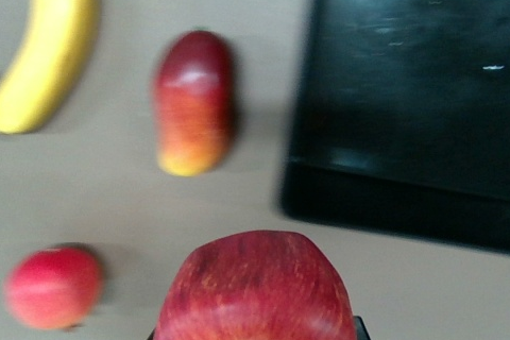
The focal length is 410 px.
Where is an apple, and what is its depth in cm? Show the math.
Location: (255, 337)
Endpoints: (155, 330), (354, 330)
Span in pixels = 354 - 155 = 199 px
Real span ~ 6.1 cm
Depth = focal length * real span / span in pixels = 410 * 6.1 / 199 = 12.6 cm
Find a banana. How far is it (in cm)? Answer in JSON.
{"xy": [56, 45], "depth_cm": 32.4}
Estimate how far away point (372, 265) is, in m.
0.42
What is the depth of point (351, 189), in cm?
38.7
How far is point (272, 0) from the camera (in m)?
0.34
